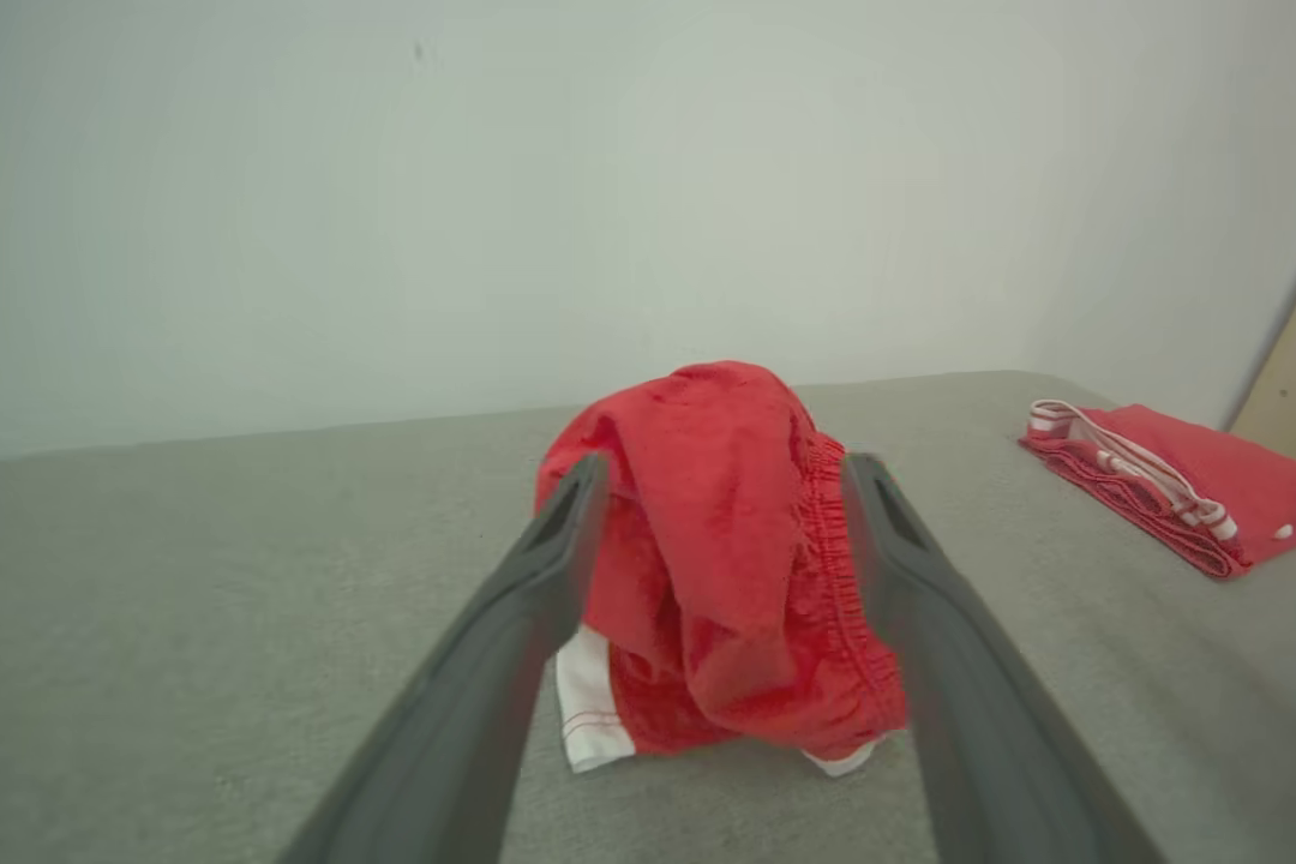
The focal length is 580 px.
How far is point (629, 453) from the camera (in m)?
0.178
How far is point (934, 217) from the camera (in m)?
0.701
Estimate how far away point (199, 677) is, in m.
0.208
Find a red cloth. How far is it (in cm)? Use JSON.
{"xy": [753, 658], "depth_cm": 17.2}
